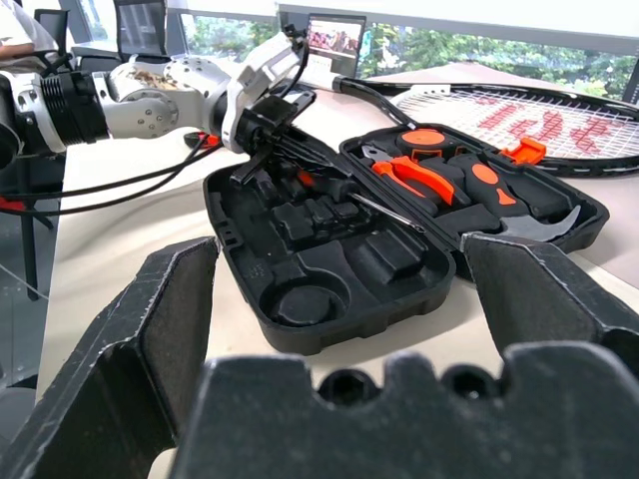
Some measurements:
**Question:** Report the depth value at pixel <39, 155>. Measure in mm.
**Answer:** That's 330 millimetres.

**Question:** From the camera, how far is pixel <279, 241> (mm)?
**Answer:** The depth is 325 millimetres.

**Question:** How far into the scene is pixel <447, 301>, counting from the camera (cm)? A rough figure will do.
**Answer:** I'd estimate 27 centimetres.

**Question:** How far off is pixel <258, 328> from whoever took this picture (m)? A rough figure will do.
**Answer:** Depth: 0.26 metres.

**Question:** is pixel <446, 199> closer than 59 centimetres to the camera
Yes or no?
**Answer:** Yes.

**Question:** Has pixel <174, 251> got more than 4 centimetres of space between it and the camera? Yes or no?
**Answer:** Yes.

